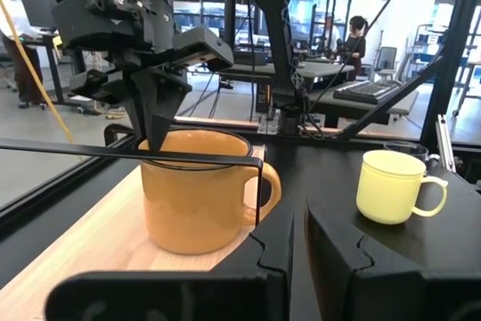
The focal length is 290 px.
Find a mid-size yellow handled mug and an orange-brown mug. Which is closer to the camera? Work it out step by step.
Mid-size yellow handled mug: pixel (392, 173), depth ≈ 38.3 cm
Orange-brown mug: pixel (196, 209), depth ≈ 26.0 cm
Depths: 26.0 < 38.3
Closer: orange-brown mug
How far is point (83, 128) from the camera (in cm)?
317.7
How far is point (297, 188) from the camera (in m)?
0.521
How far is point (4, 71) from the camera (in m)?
4.506
